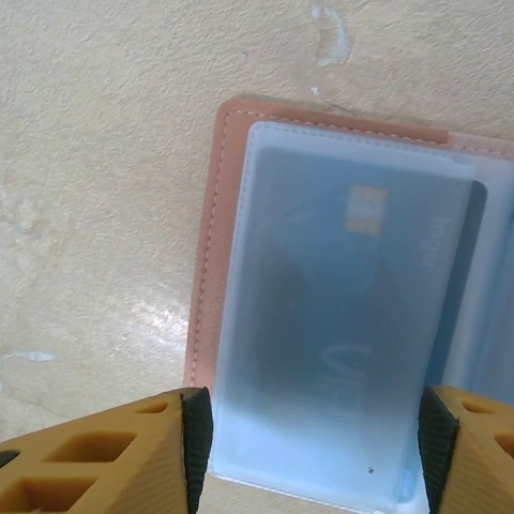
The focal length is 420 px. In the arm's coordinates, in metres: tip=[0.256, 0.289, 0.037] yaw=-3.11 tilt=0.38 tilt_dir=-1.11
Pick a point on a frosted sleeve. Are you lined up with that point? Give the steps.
Frosted sleeve: pixel (231, 322)
Spot straight below the gripper: (327, 373)
Gap right in the picture: about -0.028 m
Gap up in the picture: about 0.012 m
Picture right, in the arm's axes = (cos(yaw), sin(yaw)) = (cos(-3.11), sin(-3.11)) = (-1.000, -0.032)
Picture up, in the arm's axes = (-sin(yaw), cos(yaw)) = (0.032, -1.000)
Move = gap right * picture right + gap up * picture up = -0.028 * (-1.000, -0.032) + 0.012 * (0.032, -1.000) = (0.028, -0.011) m
Goal = tip + move = (0.256, 0.289) + (0.028, -0.011) = (0.284, 0.278) m
Distance to move = sqrt(0.028^2 + (-0.011)^2) = 0.030 m
Lined up (within 0.02 m)? 0.030 >= 0.02, so no
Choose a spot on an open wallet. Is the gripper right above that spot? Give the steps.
Open wallet: pixel (202, 269)
Spot straight below the gripper: (327, 373)
Gap right in the picture: about -0.036 m
Gap up in the picture: about 0.026 m
Picture right, in the arm's axes = (cos(yaw), sin(yaw)) = (cos(-3.11), sin(-3.11)) = (-1.000, -0.032)
Picture up, in the arm's axes = (-sin(yaw), cos(yaw)) = (0.032, -1.000)
Move = gap right * picture right + gap up * picture up = -0.036 * (-1.000, -0.032) + 0.026 * (0.032, -1.000) = (0.037, -0.025) m
Goal = tip + move = (0.256, 0.289) + (0.037, -0.025) = (0.293, 0.264) m
Distance to move = sqrt(0.037^2 + (-0.025)^2) = 0.045 m
Lined up (within 0.02 m)? 0.045 >= 0.02, so no
